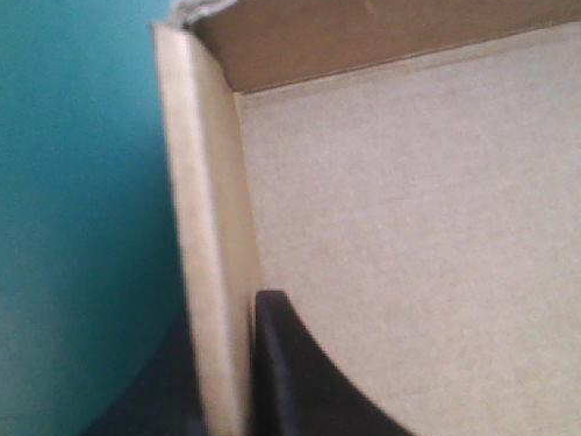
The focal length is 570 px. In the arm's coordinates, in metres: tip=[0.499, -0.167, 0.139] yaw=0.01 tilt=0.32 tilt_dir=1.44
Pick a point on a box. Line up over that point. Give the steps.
Box: at (385, 100)
Going straight down, the gripper lands at: (229, 279)
Gap right in the image ≈ 0.043 m
Gap up in the image ≈ 0.051 m
Image right, in the arm's axes = (cos(yaw), sin(yaw)) = (cos(0.01), sin(0.01)) = (1.000, 0.010)
Image up, in the arm's axes = (-sin(yaw), cos(yaw)) = (-0.010, 1.000)
Move = gap right × image right + gap up × image up = 0.043 × (1.000, 0.010) + 0.051 × (-0.010, 1.000) = (0.042, 0.051) m
Target = tip + move = (0.499, -0.167) + (0.042, 0.051) = (0.541, -0.116) m
Distance to move = √(0.042² + 0.051²) = 0.066 m
Lined up already (within 0.02 m)? 0.066 ≥ 0.02, so no
